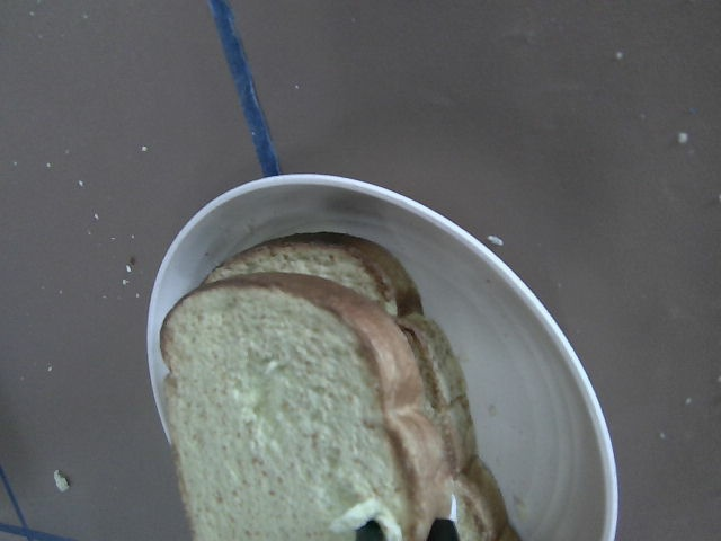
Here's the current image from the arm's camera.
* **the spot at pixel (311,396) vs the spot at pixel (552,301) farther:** The spot at pixel (552,301).
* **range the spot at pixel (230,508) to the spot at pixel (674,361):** 147mm.
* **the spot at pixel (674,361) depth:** 160mm.
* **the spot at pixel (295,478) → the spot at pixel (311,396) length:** 27mm.
